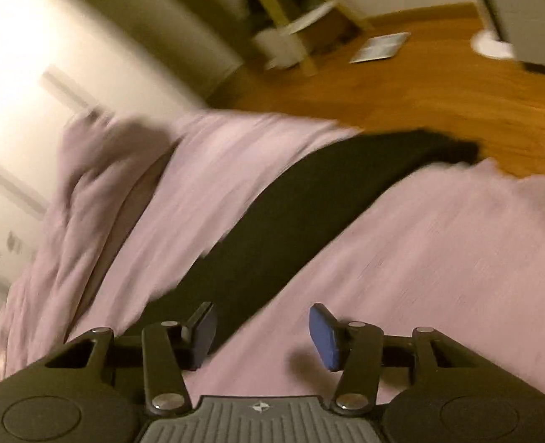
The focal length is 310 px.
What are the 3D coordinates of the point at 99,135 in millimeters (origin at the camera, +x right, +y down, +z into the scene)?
(-367, -188, 576)

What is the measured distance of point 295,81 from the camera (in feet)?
6.099

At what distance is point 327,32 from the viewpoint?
168.5 centimetres

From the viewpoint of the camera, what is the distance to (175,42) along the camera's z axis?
2.950 metres

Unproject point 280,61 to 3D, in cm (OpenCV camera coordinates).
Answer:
(6.4, -117.8, 208.2)

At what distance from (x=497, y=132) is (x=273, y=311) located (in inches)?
34.20

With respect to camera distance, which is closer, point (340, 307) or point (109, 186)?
point (340, 307)

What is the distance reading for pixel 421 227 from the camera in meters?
0.165

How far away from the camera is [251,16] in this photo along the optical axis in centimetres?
180.6

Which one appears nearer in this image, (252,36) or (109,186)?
(109,186)

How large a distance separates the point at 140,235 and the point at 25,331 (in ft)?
1.847

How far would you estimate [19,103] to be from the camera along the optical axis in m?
1.498

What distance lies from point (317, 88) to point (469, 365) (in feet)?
5.685

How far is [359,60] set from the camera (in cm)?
145.8

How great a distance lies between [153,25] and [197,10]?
0.567 metres

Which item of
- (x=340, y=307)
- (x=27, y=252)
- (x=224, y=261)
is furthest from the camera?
(x=27, y=252)

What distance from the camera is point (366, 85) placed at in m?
1.290

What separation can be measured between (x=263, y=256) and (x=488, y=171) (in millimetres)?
179

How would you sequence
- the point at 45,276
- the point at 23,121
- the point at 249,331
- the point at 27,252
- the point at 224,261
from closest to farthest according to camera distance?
the point at 249,331 → the point at 224,261 → the point at 45,276 → the point at 23,121 → the point at 27,252

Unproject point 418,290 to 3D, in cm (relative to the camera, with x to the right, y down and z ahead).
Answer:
(7.4, 3.4, 14.3)

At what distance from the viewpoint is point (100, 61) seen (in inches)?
66.06

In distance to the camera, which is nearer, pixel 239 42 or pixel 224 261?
pixel 224 261

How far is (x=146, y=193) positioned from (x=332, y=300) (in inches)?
22.78
